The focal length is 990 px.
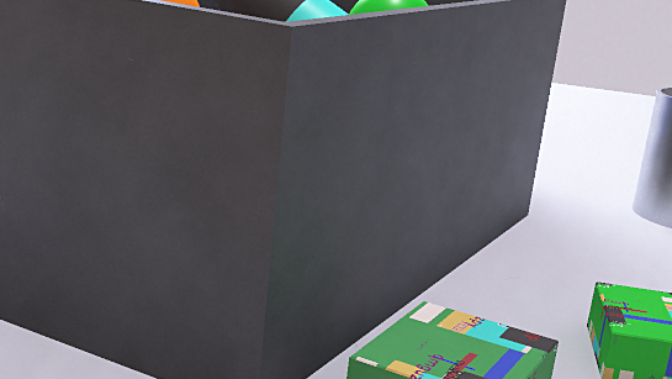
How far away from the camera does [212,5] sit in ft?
2.776

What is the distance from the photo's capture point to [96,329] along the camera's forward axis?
467mm

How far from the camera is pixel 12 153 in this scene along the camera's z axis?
1.540 ft

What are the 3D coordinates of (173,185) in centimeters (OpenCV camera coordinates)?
(-7.0, -0.2, 42.9)

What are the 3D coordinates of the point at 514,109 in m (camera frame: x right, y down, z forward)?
(0.121, -0.054, 0.679)

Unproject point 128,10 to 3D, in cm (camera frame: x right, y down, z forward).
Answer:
(-8.7, -7.5, 42.1)

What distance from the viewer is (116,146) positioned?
43.9cm

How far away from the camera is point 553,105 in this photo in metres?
1.256

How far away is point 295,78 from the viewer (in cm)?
39.7

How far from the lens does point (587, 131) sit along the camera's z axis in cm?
112.2

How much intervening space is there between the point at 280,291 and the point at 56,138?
0.418ft

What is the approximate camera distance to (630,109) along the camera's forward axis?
1.291 meters

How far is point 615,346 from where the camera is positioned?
49.7 centimetres

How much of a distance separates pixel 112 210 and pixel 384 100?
0.138m
